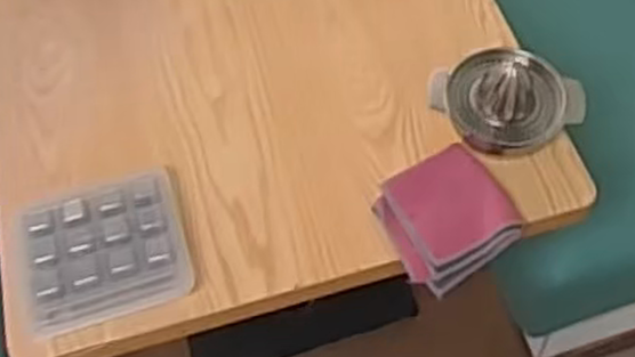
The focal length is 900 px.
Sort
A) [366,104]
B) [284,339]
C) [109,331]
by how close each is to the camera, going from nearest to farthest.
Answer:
[109,331] → [366,104] → [284,339]

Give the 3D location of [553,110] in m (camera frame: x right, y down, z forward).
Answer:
(0.248, -0.072, 0.935)

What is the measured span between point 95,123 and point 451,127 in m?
0.408

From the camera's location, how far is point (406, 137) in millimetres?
983

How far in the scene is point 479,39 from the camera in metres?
1.042

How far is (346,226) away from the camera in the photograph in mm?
942

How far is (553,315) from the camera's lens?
1341mm

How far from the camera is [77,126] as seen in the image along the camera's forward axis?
3.425 feet

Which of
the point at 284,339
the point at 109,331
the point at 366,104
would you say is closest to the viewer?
the point at 109,331

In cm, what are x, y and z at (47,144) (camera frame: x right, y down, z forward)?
(-30.6, -4.0, 103.1)

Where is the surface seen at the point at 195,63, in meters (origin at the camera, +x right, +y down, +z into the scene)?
(-0.145, -0.139, 1.070)

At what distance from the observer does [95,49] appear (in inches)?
43.16

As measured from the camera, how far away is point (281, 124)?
1012 millimetres

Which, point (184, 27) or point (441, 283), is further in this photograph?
point (184, 27)

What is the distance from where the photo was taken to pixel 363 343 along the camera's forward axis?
156.3cm

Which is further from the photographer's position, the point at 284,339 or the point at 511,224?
the point at 284,339

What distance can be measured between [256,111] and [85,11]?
0.916 feet

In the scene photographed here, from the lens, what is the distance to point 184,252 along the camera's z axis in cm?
92.5

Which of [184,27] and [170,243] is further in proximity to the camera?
[184,27]

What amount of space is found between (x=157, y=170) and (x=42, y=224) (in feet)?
0.423

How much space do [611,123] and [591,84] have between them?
6.5cm

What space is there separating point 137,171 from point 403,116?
0.296 metres

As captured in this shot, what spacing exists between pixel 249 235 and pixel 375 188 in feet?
0.458
